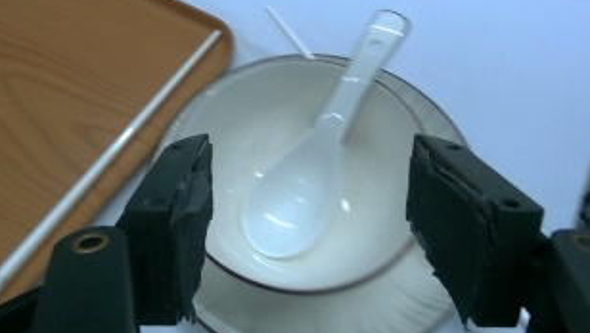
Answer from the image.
The distance from the camera to the spoon @ column 320, row 152 is 21.5 cm.
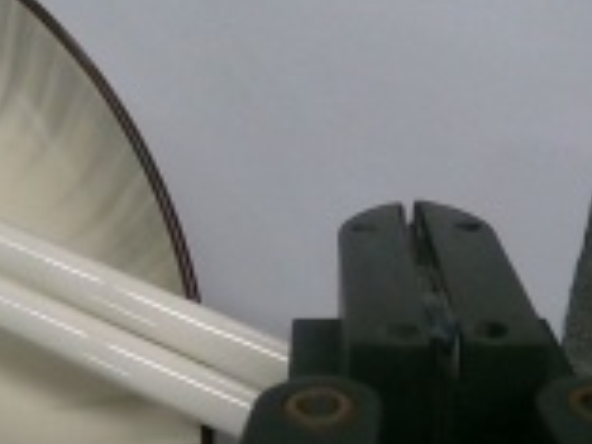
The distance from the camera to the spot at column 203, row 100 is 15.9 cm.
